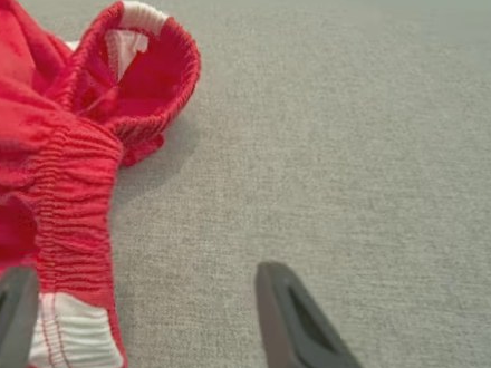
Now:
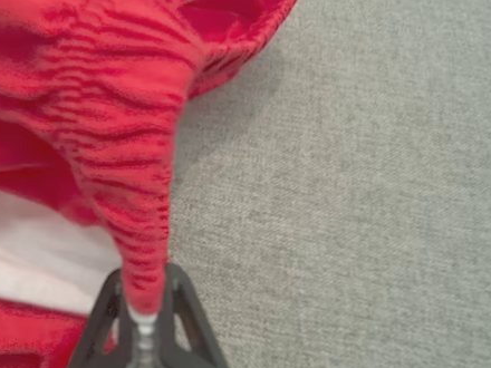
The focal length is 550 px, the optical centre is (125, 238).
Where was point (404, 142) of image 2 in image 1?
[293, 178]
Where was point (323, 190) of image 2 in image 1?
[234, 218]
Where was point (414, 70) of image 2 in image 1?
[298, 127]
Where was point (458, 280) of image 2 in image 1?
[337, 269]
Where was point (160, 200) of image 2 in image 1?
[106, 218]
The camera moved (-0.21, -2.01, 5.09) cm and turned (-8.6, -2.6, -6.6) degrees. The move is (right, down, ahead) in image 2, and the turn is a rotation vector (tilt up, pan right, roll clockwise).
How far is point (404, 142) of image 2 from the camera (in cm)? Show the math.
Match in image 1: (293, 178)
Lens distortion: small
With the camera's turn undone = (293, 178) rotated by (8.6, 2.6, 6.6) degrees = (336, 113)
Parallax in x = 336 - 404 = -68 px
Pixels from centre = 336 - 125 = 211 px
Depth = (focal length * move right - pixels from centre * move ahead) / parallax = (550 * (-0.21) - 211 * 5.09) / (-68) = (-115.5 - 1073.99) / (-68) = -1189.49 / (-68) = 17.5 cm
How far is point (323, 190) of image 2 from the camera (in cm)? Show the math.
Match in image 1: (234, 218)
Lens distortion: small
With the camera's turn undone = (234, 218) rotated by (8.6, 2.6, 6.6) degrees = (269, 148)
Parallax in x = 269 - 323 = -54 px
Pixels from centre = 269 - 125 = 144 px
Depth = (focal length * move right - pixels from centre * move ahead) / parallax = (550 * (-0.21) - 144 * 5.09) / (-54) = (-115.5 - 732.96) / (-54) = -848.46 / (-54) = 15.7 cm
